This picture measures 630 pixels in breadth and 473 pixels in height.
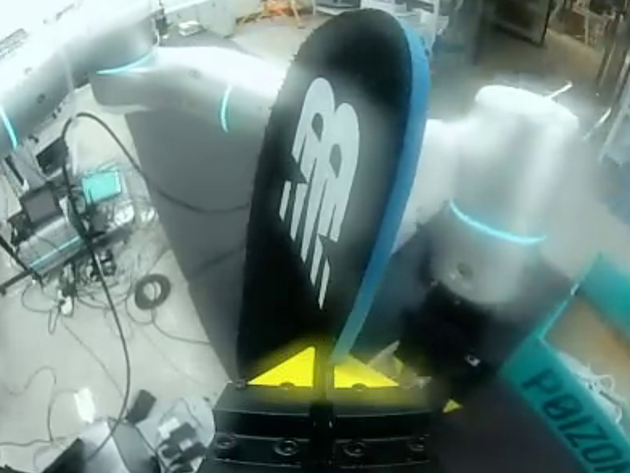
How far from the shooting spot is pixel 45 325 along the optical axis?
1415 mm

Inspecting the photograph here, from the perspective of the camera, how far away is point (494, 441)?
449 millimetres

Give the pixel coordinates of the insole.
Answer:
(325, 174)

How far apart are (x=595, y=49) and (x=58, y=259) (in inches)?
319.02

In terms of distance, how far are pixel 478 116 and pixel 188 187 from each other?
811 mm

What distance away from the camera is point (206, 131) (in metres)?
1.058

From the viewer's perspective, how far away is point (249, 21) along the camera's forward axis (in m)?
4.158

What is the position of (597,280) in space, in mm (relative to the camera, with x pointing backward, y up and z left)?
(-529, -100, -593)

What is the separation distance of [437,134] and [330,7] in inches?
199.97

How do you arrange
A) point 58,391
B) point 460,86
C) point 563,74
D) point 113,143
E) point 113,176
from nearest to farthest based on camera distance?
point 58,391, point 113,176, point 113,143, point 460,86, point 563,74

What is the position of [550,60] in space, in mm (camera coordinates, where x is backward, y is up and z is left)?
(-3395, 2430, -3253)

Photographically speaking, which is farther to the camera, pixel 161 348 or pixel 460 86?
pixel 460 86

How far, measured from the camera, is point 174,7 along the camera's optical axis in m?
3.327

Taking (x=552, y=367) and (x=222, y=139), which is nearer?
(x=552, y=367)

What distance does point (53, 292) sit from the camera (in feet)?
5.087

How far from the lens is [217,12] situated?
3672 mm

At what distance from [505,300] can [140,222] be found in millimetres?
1968

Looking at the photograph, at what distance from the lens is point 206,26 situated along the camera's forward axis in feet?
12.251
